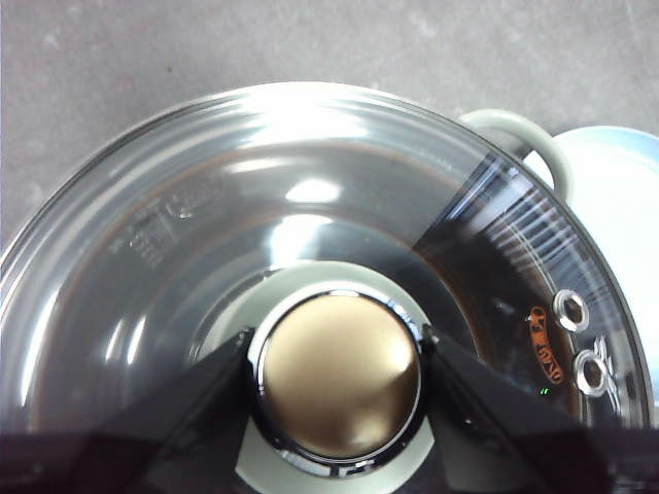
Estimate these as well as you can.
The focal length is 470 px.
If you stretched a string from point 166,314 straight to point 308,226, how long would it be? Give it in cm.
About 6.9 centimeters
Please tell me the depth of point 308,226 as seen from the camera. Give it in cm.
About 20.4 centimeters
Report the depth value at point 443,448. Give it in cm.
About 9.1 centimeters
